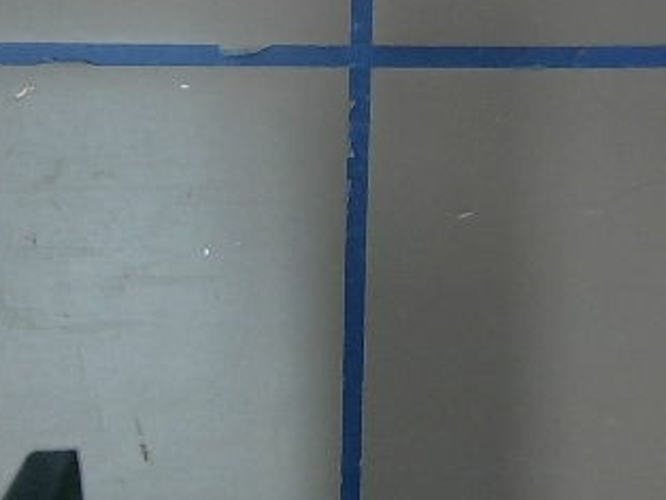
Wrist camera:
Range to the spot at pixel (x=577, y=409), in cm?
49.6 cm
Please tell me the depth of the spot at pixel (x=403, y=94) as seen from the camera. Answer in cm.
45.3 cm
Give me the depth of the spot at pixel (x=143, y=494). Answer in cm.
49.6 cm
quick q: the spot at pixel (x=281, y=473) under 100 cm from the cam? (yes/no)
Yes
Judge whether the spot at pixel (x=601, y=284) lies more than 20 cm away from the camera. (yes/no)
Yes
